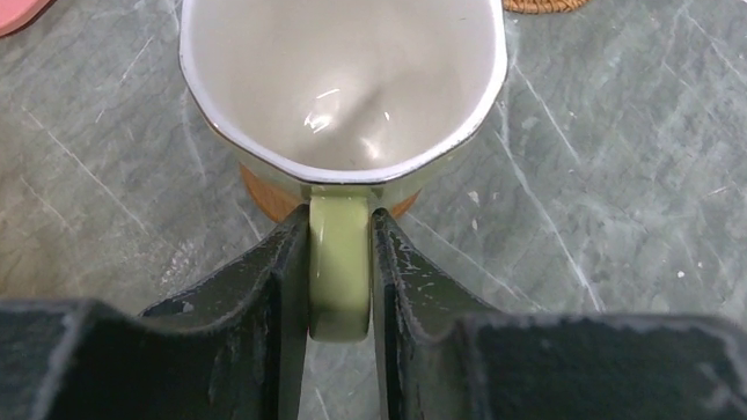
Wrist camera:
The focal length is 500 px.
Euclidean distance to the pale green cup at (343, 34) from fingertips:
2.4 in
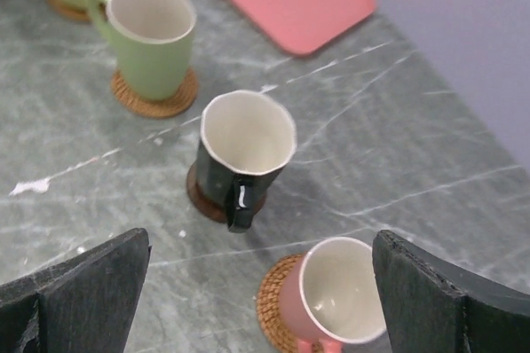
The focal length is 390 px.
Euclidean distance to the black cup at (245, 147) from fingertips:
9.8 in
